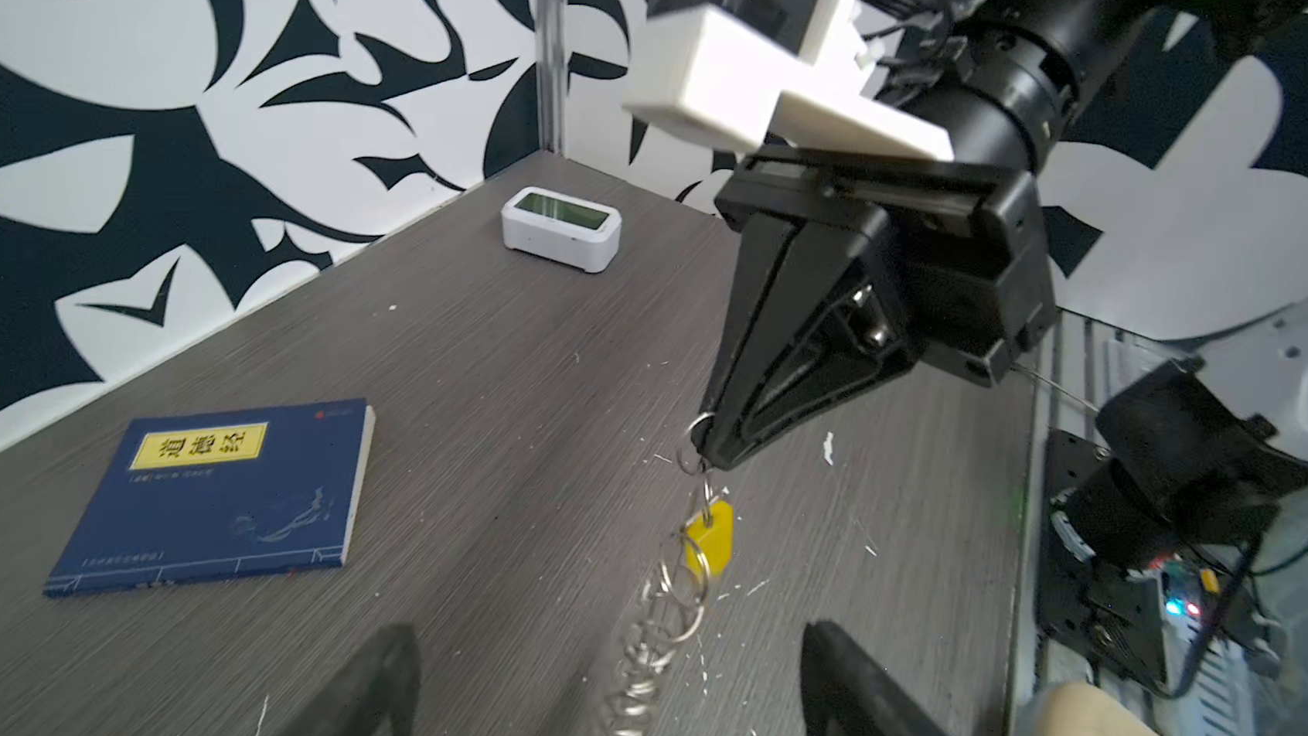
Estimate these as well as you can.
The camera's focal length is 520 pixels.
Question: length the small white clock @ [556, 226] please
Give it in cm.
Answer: about 14.5 cm

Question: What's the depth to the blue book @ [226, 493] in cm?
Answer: about 38.8 cm

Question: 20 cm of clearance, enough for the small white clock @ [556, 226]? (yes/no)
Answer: yes

